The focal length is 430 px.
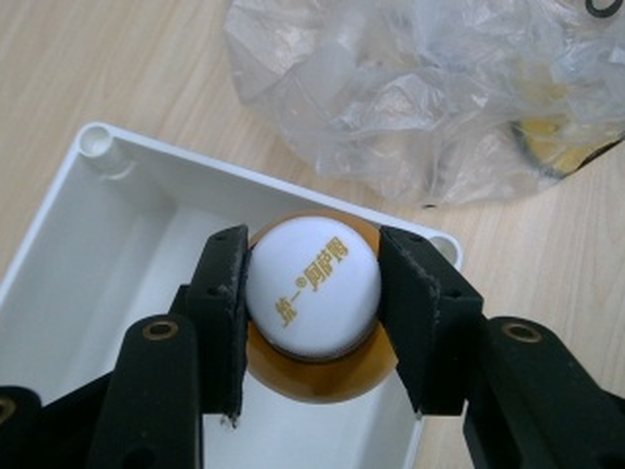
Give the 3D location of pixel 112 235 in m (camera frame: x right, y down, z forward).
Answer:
(-0.122, 0.001, 0.249)

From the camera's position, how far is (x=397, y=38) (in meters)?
0.28

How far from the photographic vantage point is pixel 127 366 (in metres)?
0.06

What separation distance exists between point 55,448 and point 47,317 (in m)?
0.19

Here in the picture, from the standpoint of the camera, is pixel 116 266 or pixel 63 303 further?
pixel 116 266

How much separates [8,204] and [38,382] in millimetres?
133

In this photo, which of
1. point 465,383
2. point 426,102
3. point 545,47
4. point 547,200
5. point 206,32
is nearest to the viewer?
point 465,383

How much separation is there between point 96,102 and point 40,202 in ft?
0.27

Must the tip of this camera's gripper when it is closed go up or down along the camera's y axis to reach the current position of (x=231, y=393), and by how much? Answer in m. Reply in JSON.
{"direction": "down", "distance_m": 0.021}

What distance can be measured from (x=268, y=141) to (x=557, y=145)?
0.18 meters

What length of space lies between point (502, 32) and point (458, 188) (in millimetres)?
91

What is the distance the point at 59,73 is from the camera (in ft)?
0.99

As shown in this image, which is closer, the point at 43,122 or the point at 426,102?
the point at 426,102

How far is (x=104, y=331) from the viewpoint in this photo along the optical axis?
0.26 metres

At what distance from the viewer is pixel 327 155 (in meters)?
0.22

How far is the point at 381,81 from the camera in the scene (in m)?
0.22

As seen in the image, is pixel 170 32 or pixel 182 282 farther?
pixel 170 32

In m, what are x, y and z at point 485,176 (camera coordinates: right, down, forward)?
(0.108, -0.036, 0.276)

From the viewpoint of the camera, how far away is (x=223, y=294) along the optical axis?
0.243 feet

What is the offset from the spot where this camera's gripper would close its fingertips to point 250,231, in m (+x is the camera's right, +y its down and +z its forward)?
(-0.041, -0.009, 0.160)

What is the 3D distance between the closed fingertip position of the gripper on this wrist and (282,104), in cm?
12.1

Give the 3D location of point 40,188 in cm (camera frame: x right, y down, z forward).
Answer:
(-19.2, -3.2, 28.2)

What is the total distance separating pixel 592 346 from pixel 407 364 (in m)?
0.23

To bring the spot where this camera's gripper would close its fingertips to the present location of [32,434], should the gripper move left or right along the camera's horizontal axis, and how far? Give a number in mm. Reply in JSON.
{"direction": "left", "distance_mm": 36}

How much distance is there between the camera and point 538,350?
2.65 inches

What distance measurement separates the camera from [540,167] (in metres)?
0.28

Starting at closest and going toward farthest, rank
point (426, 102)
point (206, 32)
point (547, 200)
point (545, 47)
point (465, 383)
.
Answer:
point (465, 383) → point (426, 102) → point (545, 47) → point (547, 200) → point (206, 32)
